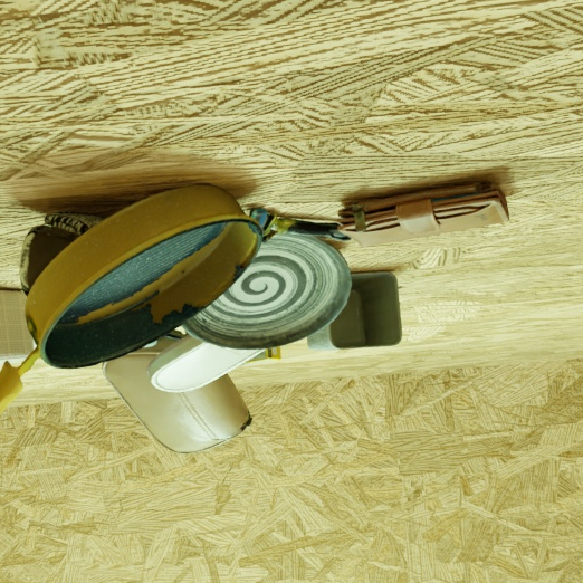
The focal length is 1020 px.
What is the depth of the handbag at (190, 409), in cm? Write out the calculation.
Opposite edges: (144, 348), (218, 445)
Actual size ≈ 15.7 cm
Apparent size = √((218 − 144)² + (445 − 348)²) = 122 px
Distance = focal length × actual size / apparent size = 1020 × 15.7 / 122 = 131.3 cm
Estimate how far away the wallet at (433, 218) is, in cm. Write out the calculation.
Opposite edges: (340, 229), (506, 200)
Actual size ≈ 14.2 cm
Apparent size = √((506 − 340)² + (229 − 200)²) = 169 px
Distance = focal length × actual size / apparent size = 1020 × 14.2 / 169 = 85.7 cm
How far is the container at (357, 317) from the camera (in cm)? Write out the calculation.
Opposite edges: (307, 339), (401, 339)
Actual size ≈ 11.6 cm
Apparent size = 401 − 307 = 94 px
Distance = focal length × actual size / apparent size = 1020 × 11.6 / 94 = 125.9 cm
